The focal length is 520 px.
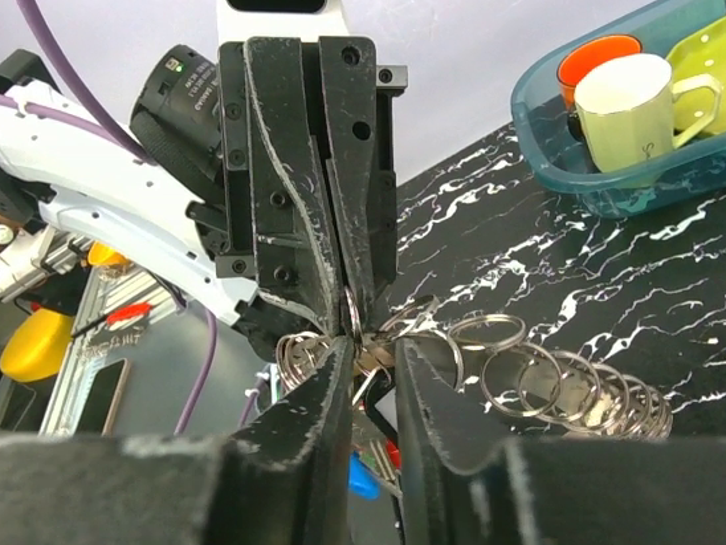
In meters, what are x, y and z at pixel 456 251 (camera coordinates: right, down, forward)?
(0.110, -0.025, 0.610)

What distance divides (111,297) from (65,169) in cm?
68.8

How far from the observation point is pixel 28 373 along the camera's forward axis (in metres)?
2.108

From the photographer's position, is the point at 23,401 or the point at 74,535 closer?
the point at 74,535

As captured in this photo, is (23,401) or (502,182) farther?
(23,401)

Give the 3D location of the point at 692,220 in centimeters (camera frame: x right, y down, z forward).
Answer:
(31.0, -4.9, 47.5)

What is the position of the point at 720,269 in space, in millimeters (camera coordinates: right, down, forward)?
(308, -2, 434)

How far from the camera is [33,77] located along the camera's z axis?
40.3 centimetres

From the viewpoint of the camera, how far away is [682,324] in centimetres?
42.3

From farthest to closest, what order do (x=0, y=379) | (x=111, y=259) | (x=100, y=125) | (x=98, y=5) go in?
(x=0, y=379) → (x=111, y=259) → (x=98, y=5) → (x=100, y=125)

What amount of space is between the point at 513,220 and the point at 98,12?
0.534m

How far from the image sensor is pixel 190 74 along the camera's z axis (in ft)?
0.887

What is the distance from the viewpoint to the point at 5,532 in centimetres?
3.1

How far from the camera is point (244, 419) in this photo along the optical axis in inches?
24.11

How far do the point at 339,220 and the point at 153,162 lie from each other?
0.860 ft

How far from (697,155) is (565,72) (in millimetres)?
198

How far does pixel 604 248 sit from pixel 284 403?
1.599 ft

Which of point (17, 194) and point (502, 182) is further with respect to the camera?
point (502, 182)

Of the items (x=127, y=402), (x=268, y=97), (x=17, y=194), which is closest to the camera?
(x=268, y=97)

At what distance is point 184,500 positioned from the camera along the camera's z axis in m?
0.032

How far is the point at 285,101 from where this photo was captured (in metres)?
0.191

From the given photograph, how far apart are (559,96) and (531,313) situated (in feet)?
0.920

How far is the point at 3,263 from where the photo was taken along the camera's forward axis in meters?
1.322
